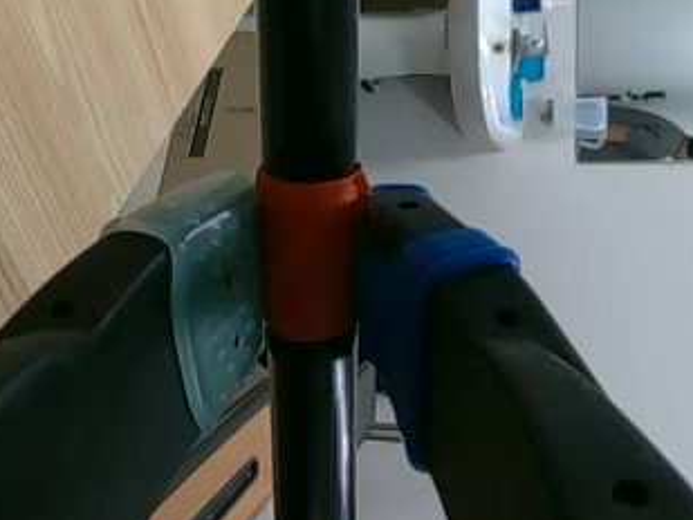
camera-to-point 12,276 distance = 399 mm
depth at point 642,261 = 2428 mm
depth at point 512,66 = 2463 mm
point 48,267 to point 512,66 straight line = 2201 mm
